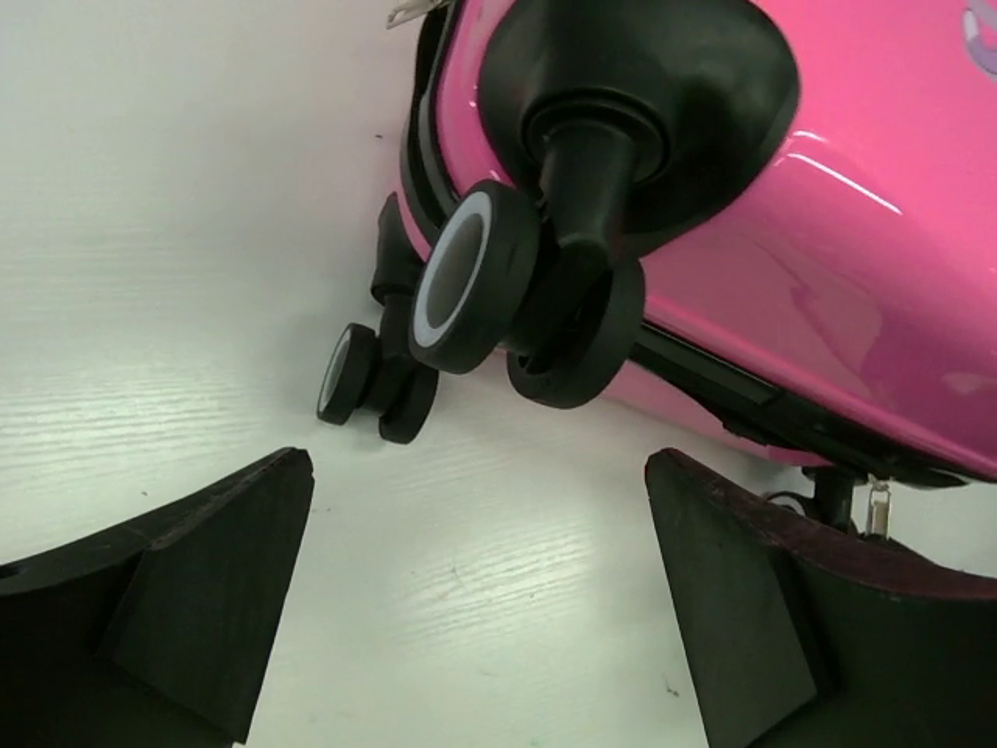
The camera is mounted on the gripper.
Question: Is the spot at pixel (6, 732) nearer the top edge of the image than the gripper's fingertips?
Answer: no

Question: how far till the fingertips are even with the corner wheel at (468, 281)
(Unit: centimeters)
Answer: 4.2

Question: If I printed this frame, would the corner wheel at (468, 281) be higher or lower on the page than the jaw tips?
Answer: higher

